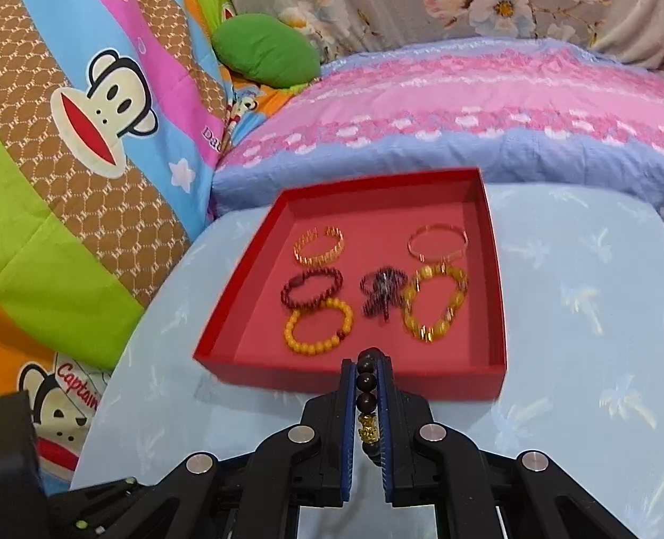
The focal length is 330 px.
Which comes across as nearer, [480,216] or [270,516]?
[270,516]

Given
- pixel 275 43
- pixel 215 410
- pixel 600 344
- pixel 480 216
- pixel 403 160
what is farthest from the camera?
pixel 275 43

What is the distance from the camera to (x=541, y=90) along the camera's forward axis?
48.4 cm

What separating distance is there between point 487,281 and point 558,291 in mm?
67

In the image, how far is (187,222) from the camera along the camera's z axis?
0.500 metres

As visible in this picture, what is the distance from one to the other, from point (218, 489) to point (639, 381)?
270mm

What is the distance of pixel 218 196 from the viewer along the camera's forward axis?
56.9 centimetres

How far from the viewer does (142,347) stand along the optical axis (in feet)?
1.183

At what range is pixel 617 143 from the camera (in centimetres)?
31.0

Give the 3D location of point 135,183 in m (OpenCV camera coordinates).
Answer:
(-0.294, -0.130, 0.418)

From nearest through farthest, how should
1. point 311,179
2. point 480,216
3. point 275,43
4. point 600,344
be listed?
1. point 600,344
2. point 480,216
3. point 311,179
4. point 275,43

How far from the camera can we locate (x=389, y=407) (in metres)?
0.083

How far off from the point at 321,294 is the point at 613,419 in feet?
0.917

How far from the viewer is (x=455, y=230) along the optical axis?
1.064 feet

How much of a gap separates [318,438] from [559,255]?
29.1cm

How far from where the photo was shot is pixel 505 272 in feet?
0.875

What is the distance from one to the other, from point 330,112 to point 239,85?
0.377 m

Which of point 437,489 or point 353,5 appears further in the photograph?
point 353,5

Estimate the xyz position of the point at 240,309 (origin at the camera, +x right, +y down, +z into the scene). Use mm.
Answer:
(-92, 38, 318)

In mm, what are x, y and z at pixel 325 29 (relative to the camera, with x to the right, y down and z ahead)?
(-46, -841, 931)

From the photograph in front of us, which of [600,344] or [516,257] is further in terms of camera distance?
[516,257]

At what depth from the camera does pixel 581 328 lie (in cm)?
20.2

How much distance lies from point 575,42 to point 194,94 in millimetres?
1133
